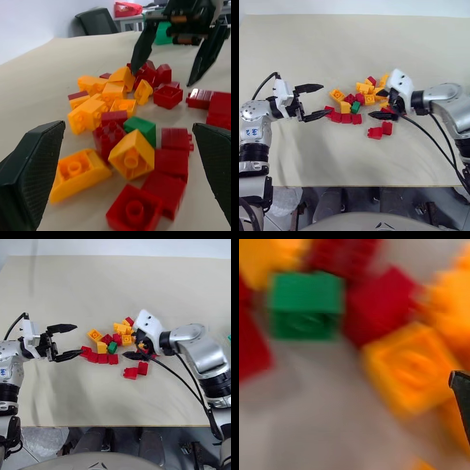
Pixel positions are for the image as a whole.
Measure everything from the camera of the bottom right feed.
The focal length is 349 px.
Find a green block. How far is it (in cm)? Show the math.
Position in the image: (304, 302)
Edges: (266, 306), (344, 306)
Size in pixels = 344 - 266 = 78 px
True size ≈ 3.2 cm
Depth = focal length × true size / size in pixels = 349 × 3.2 / 78 = 14.3 cm
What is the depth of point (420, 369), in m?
0.138
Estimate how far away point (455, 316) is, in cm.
14.1
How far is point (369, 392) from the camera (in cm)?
15.7
